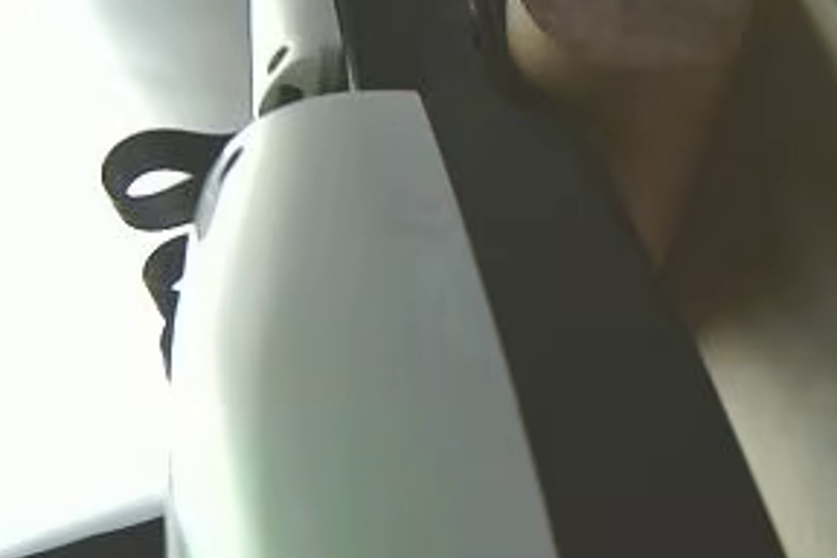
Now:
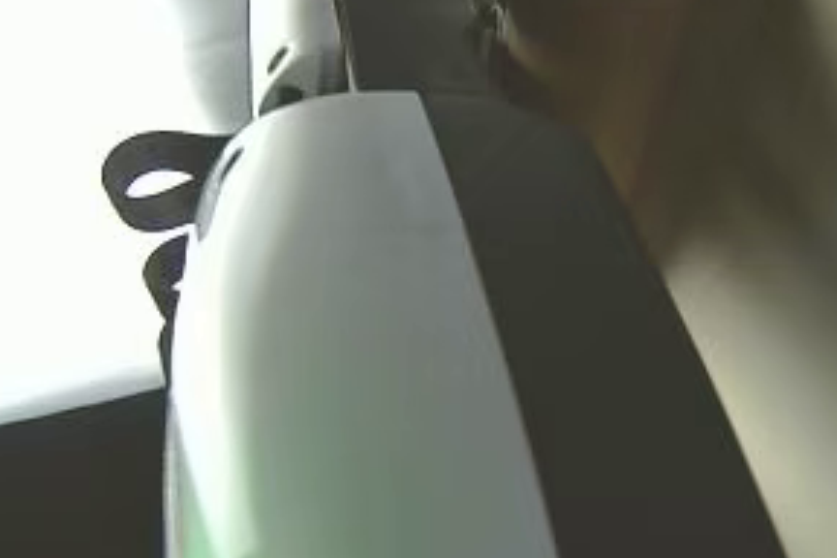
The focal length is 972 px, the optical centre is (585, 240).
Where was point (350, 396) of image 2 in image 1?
moved
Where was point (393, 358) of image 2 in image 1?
moved
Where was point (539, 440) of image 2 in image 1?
on the gripper
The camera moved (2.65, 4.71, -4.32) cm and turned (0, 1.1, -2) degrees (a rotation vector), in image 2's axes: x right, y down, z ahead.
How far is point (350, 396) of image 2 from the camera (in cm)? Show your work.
Match in image 1: it moved, so can't triangulate
Depth ~ 6.7 cm
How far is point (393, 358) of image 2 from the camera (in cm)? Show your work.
Match in image 1: it moved, so can't triangulate
Depth ~ 6.8 cm
